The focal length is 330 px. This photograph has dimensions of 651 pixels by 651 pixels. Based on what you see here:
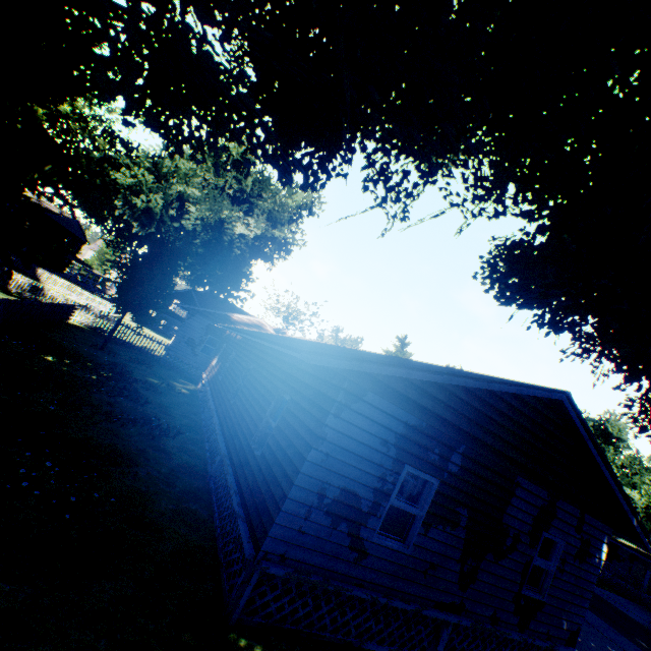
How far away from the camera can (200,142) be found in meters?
4.14

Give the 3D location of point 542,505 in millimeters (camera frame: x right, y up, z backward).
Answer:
(5588, -4619, -8375)

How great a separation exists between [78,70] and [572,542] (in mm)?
20862

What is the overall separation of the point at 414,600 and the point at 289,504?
3831mm

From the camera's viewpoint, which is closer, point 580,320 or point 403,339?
point 580,320

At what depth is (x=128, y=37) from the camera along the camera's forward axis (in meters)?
2.83

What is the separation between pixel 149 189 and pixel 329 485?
1566 inches

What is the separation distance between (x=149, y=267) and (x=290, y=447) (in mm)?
17060

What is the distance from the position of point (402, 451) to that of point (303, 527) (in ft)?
7.76

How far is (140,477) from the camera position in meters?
8.25

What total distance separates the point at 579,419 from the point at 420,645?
6297 mm

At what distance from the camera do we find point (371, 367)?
5699 millimetres

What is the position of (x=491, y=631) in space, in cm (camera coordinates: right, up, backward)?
(390, -717, -764)

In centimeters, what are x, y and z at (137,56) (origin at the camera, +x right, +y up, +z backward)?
(-323, 463, -560)

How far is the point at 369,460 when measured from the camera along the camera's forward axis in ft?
20.8

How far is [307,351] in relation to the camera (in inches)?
202

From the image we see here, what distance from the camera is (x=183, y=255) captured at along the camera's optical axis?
19.3 meters

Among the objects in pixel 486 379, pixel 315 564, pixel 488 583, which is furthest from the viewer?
pixel 488 583

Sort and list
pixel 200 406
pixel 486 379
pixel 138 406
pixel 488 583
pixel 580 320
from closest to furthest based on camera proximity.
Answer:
1. pixel 486 379
2. pixel 488 583
3. pixel 138 406
4. pixel 200 406
5. pixel 580 320

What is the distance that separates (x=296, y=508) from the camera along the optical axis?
19.0 feet

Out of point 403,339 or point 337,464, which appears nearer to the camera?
point 337,464

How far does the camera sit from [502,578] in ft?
25.9

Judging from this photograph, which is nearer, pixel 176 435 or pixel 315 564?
pixel 315 564
